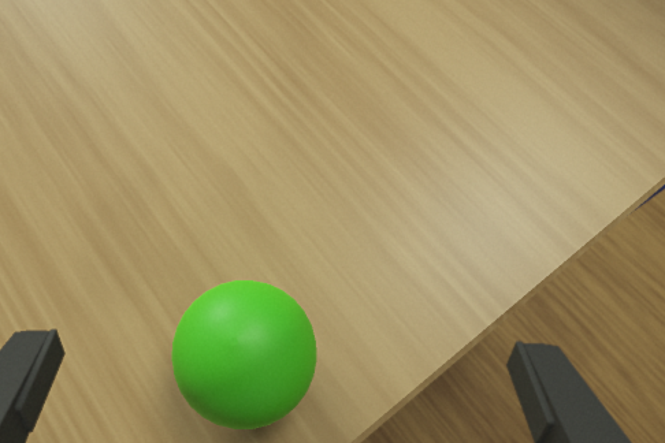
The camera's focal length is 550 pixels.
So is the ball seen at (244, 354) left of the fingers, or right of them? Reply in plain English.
Relative to my fingers, the ball seen at (244, 354) is on my left.
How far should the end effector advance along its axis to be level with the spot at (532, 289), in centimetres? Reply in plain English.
Measured along the approach axis, the fingertips are short of the spot at (532, 289) by 5.6 centimetres.
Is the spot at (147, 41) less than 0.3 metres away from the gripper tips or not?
yep
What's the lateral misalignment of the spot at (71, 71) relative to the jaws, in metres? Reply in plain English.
The sideways correction needed to align the end effector with the spot at (71, 71) is 0.094 metres left.
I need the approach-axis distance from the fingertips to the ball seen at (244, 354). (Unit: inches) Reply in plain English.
Counting only the direction the gripper points, the ball seen at (244, 354) is ahead of the jaw tips by 0.5 inches.
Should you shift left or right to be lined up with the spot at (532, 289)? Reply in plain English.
The lateral correction needed for the spot at (532, 289) is to the right.
